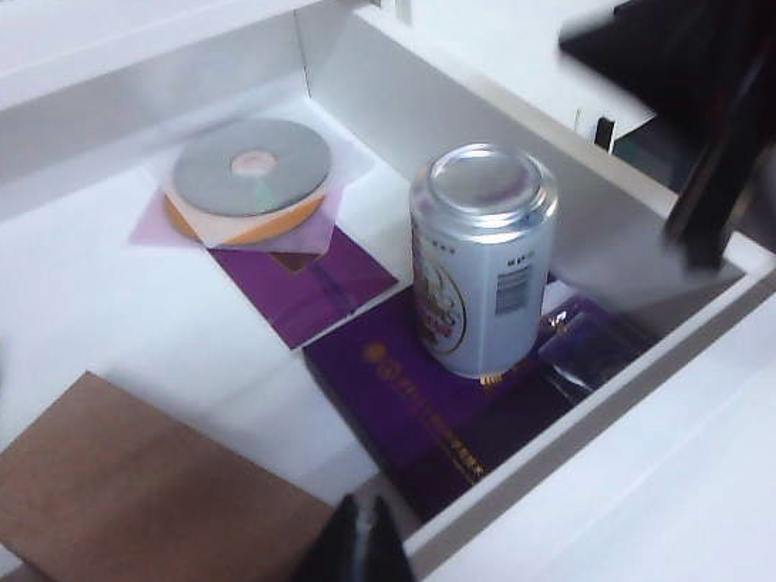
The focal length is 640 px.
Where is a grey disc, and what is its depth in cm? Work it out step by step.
Location: (249, 168)
Edge pixels: (175, 167), (329, 167)
Size in the image = 329 - 175 = 154 px
Physical size ≈ 11.7 cm
Depth = focal length · physical size / size in the image = 640 · 11.7 / 154 = 48.6 cm
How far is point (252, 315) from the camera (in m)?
0.41
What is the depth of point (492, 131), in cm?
37.9
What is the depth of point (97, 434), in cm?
31.6
